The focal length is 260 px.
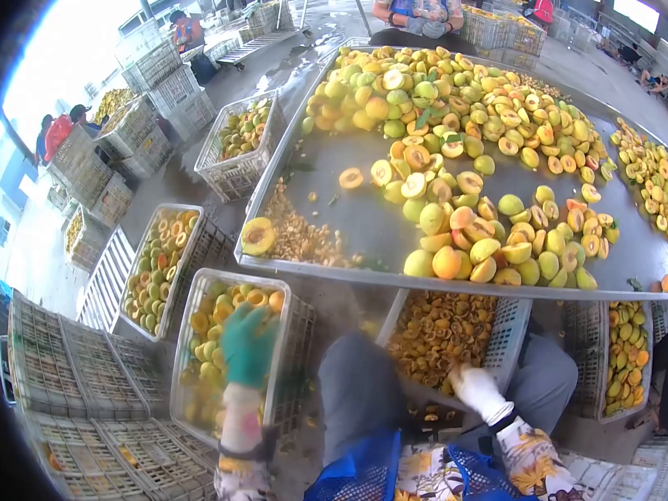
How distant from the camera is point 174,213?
97.2cm

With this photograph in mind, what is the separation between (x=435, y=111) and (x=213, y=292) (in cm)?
89.6

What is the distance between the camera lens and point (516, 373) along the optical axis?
45.9 centimetres

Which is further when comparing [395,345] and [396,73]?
[395,345]

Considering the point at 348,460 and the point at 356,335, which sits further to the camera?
the point at 356,335

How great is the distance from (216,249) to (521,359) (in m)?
1.137

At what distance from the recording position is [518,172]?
0.599 metres

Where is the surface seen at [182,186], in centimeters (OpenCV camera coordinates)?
(-104.1, -42.2, 148.3)

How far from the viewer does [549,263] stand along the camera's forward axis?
390 millimetres

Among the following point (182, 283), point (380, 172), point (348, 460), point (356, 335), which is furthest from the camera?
point (182, 283)

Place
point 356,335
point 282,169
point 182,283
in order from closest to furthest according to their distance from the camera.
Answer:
point 356,335 < point 282,169 < point 182,283

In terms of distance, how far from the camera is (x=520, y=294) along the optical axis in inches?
15.14

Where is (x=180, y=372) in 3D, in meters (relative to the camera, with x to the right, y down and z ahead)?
(-0.506, 0.380, 0.646)

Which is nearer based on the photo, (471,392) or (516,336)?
(471,392)

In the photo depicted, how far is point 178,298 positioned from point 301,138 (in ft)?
2.302

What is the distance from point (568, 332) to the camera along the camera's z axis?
26.36 inches

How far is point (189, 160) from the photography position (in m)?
1.621

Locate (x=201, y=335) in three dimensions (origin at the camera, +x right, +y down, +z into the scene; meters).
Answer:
(-0.446, 0.276, 0.734)

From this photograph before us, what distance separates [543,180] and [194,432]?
1321 mm

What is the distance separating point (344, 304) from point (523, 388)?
0.652 m

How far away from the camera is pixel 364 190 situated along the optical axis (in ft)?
1.999

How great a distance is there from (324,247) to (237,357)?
0.961 feet

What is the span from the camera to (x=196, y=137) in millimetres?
1683
